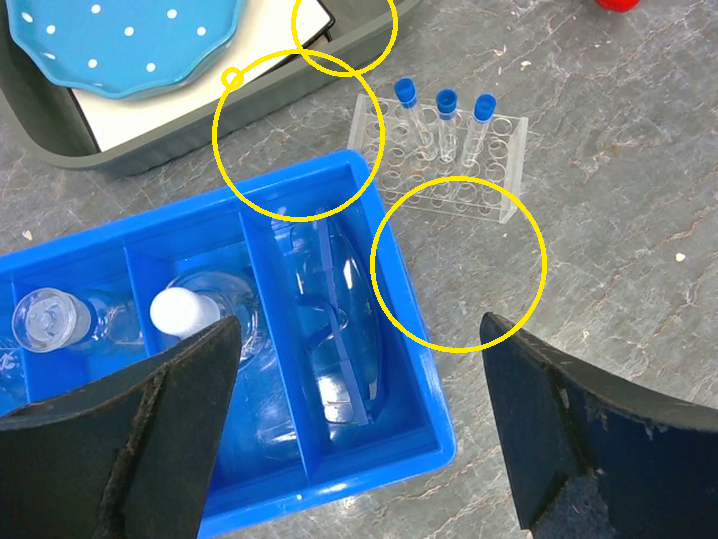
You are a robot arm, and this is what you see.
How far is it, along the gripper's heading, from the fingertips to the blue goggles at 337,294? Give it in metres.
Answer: about 0.115 meters
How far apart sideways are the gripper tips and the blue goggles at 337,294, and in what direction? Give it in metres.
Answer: left 0.019 meters
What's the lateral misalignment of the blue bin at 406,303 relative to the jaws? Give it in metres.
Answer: right 0.026 meters
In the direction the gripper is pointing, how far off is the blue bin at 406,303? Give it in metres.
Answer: about 0.072 meters
